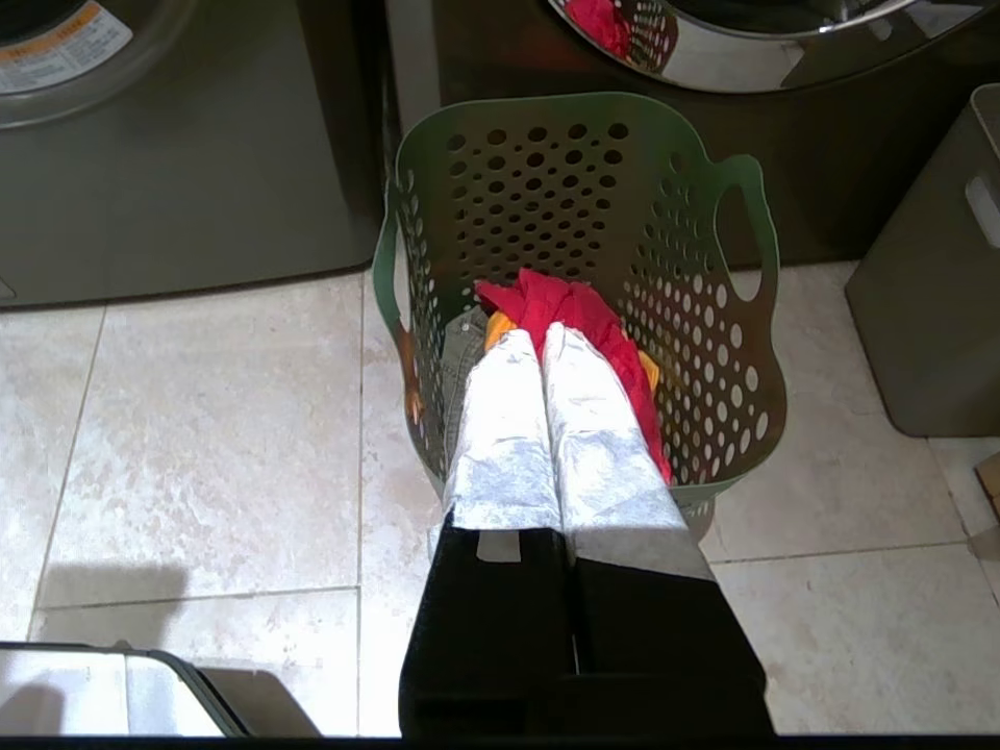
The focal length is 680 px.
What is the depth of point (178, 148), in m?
0.678
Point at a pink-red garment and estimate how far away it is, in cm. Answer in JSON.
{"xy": [544, 300], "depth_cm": 68.7}
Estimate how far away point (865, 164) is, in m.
0.741
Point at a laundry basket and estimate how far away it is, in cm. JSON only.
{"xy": [567, 185], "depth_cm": 71.1}
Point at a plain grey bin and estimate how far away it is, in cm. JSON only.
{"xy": [993, 340], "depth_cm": 62.3}
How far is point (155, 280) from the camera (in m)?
0.834
